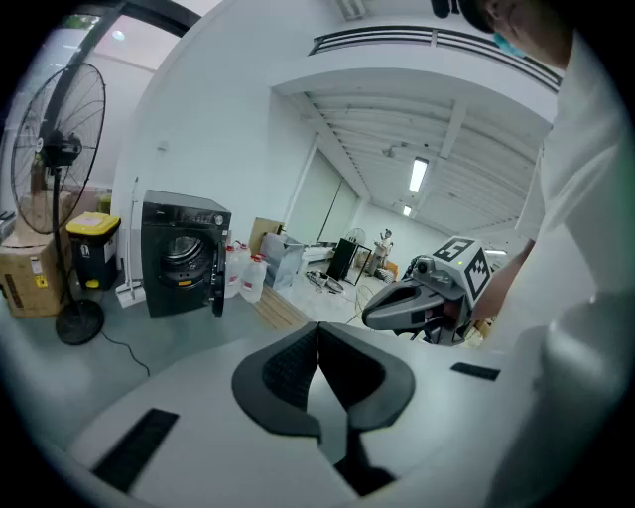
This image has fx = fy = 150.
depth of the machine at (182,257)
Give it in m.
1.034 meters.
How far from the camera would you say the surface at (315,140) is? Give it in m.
2.197 meters.
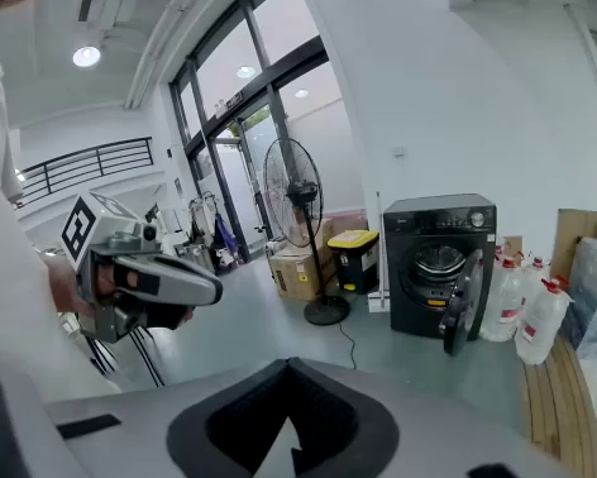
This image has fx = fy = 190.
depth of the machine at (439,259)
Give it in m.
1.202 meters.
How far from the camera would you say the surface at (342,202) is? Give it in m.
2.207 meters.
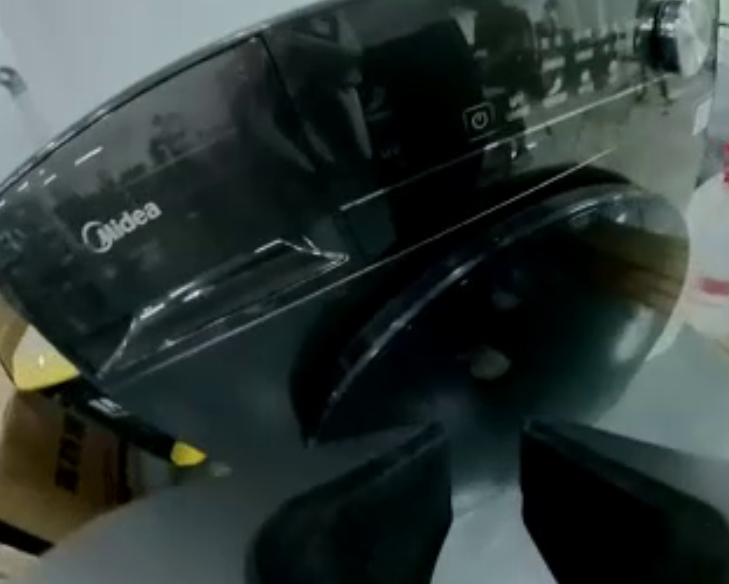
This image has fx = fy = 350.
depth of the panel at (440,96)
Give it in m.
0.156 meters.
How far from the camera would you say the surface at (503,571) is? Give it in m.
0.577 meters.
